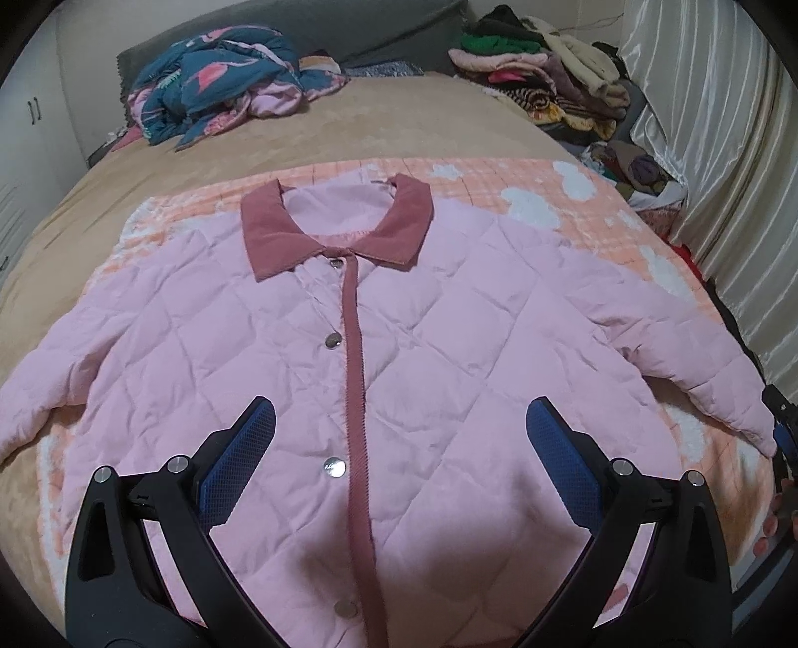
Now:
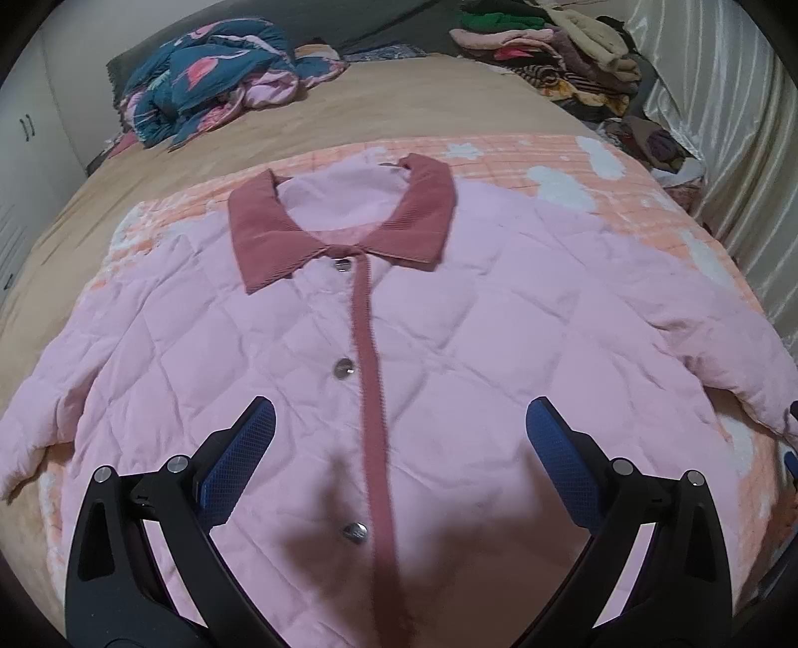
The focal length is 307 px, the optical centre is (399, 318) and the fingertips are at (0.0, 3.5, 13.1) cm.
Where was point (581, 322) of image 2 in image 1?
[528, 316]
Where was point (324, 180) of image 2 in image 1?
[323, 192]
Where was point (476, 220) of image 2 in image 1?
[447, 232]
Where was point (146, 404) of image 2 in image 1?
[162, 366]
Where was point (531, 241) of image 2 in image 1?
[493, 251]
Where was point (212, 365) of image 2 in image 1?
[225, 336]
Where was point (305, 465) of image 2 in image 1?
[300, 410]
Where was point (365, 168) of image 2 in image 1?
[358, 185]
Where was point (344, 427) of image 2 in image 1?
[332, 384]
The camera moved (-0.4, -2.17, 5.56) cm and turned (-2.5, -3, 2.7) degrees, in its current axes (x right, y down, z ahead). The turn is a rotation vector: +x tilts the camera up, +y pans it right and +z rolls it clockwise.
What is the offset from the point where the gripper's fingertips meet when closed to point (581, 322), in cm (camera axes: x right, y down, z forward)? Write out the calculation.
In image 1: (528, 316)
Lens distortion: too large to triangulate
Depth ≈ 19.4 cm
Right of the camera ≈ 13.2 cm
Down from the camera ≈ 0.3 cm
Offset = (right, down, depth) - fingertips = (13.2, 0.3, 19.4) - (0.0, 3.5, 13.1) = (13.2, -3.2, 6.3) cm
Between the fingers? no
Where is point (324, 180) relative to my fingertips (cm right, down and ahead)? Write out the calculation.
In image 1: (323, 192)
Lens distortion: small
Without the rotation = (323, 192) rotated by (2.5, 3, -2.7) degrees = (332, 181)
Parallax in x = 332 - 324 = 8 px, too small to triangulate
Depth ≈ 29.9 cm
Right of the camera ≈ -8.0 cm
Down from the camera ≈ -14.7 cm
Offset = (right, down, depth) - fingertips = (-8.0, -14.7, 29.9) - (0.0, 3.5, 13.1) = (-8.0, -18.2, 16.8) cm
Between the fingers? no
